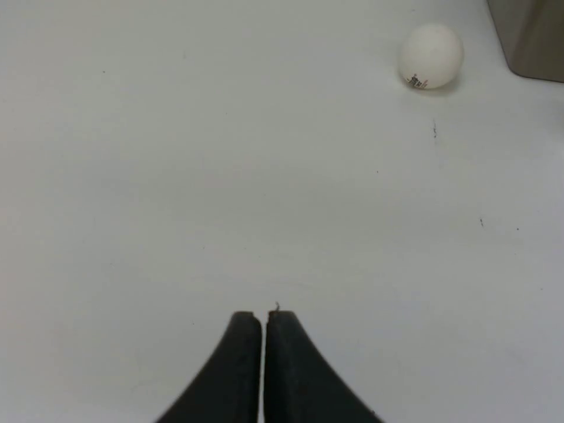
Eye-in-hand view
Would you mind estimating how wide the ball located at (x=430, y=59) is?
3.9 cm.
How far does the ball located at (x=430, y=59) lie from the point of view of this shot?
32.3 cm.
